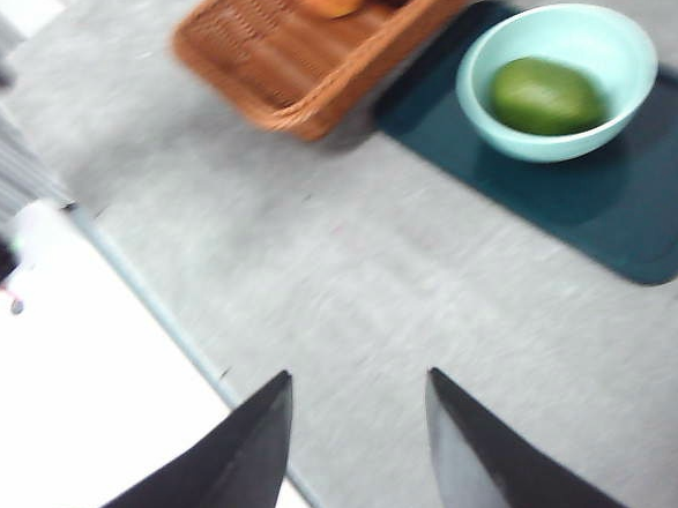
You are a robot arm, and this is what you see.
How far back from the lens is point column 567, row 499? That's 0.069 m.
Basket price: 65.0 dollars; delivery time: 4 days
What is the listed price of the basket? The basket is listed at 65.0 dollars.
What distance separates point column 272, row 144 from the camera? 0.480 m or so.
Give the depth of the dark green avocado near column 544, row 95 relative to the camera. Maybe 0.349 m.
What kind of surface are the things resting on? A mottled grey tabletop or counter
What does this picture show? It shows a green fruit in a light turquoise bowl on a dark tray, with part of a brown woven basket nearby and two dark gripper fingers at the bottom.
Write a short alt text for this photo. A robot gripper reaches over a grey surface with a bowl, a tray and a basket on it.
